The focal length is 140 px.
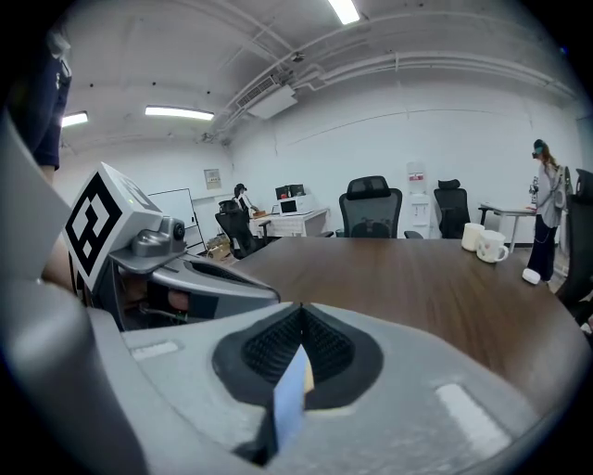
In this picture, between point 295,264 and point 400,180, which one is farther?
point 400,180

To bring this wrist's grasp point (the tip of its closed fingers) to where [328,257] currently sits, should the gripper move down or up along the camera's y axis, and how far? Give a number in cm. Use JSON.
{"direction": "down", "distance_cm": 4.6}

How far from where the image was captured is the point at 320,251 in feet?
2.104

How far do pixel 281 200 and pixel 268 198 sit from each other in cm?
160.5

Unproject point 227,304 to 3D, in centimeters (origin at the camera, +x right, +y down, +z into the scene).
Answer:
(-5.3, 5.4, 9.4)

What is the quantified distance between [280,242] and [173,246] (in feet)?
2.519

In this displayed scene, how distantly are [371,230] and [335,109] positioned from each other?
9.085ft

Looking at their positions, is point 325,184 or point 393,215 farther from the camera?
point 325,184

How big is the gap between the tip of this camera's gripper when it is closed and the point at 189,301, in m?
0.073

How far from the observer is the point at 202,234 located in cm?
336.5

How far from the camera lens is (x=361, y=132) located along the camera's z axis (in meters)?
2.170

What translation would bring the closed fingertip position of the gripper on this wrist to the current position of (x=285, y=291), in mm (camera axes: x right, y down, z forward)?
(-25, 120, 293)

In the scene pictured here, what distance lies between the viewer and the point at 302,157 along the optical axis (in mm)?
2911

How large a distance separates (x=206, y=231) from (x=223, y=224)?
2.193m

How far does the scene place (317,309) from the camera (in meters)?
0.096

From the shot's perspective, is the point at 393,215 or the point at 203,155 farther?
the point at 203,155

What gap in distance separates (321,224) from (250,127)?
3564mm

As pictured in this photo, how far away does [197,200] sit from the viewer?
328.9 centimetres

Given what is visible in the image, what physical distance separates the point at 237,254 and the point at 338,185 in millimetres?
2234

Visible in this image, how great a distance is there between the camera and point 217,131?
123.08 inches

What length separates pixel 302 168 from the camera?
9.745 ft

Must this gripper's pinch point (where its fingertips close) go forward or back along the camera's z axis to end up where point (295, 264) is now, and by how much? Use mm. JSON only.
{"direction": "forward", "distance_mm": 452}

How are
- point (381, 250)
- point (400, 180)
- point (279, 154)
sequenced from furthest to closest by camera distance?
point (279, 154), point (400, 180), point (381, 250)

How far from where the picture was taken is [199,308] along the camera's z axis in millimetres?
81

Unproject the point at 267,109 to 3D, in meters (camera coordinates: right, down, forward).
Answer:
(-0.642, -2.722, 2.472)

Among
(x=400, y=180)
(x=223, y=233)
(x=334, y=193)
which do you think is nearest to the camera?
(x=400, y=180)

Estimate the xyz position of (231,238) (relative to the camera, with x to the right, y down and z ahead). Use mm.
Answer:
(-942, 75, 1920)
